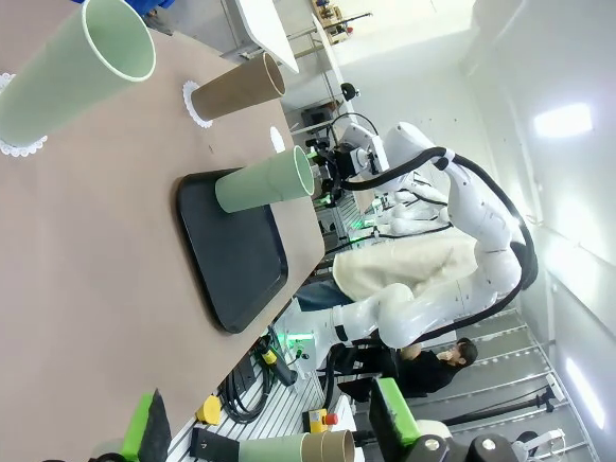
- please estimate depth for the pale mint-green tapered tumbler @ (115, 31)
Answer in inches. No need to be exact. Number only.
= 11
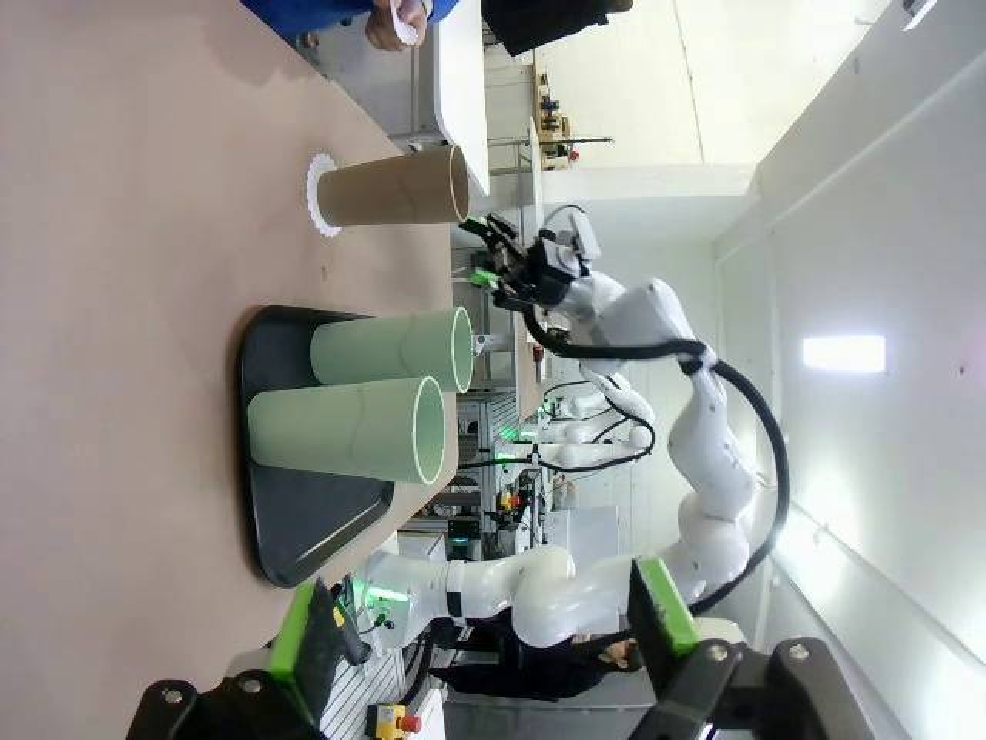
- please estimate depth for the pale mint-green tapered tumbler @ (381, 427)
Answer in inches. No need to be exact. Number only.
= 16
